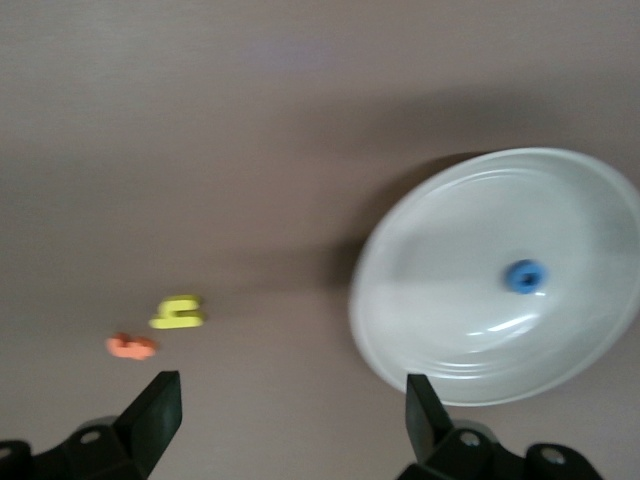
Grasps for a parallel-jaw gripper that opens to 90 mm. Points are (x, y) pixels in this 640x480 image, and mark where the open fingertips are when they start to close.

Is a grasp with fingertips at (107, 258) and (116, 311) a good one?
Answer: No

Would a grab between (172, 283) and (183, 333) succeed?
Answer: Yes

